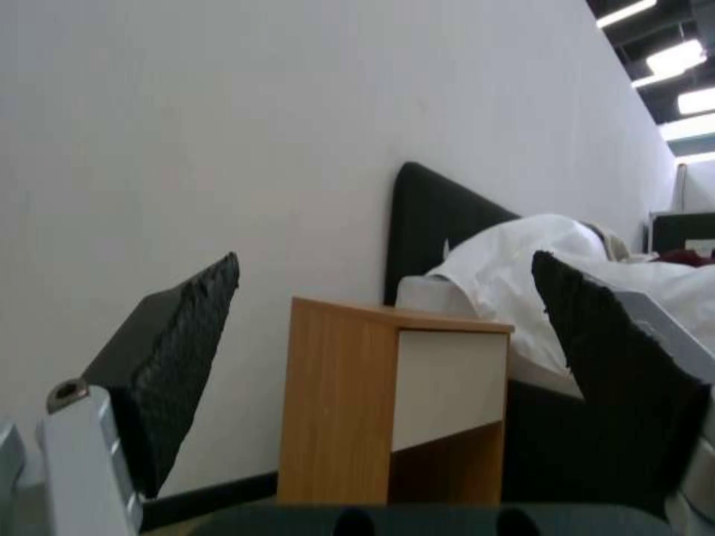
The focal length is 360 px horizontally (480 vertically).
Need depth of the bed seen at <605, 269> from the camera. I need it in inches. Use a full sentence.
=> The range from the camera to the bed seen at <605, 269> is 30.2 in.
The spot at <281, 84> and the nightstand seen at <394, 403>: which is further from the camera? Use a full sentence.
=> Of the pair the spot at <281, 84> and the nightstand seen at <394, 403>, the one farther out is the spot at <281, 84>.
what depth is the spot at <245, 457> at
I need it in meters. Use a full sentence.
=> In camera coordinates, the spot at <245, 457> has a depth of 0.921 m.
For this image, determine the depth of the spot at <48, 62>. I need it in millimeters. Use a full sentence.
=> Looking through the camera, the spot at <48, 62> is about 638 mm away.
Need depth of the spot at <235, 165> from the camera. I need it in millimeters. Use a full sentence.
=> The distance from the camera to the spot at <235, 165> is 869 mm.
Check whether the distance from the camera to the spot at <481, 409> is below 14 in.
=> No
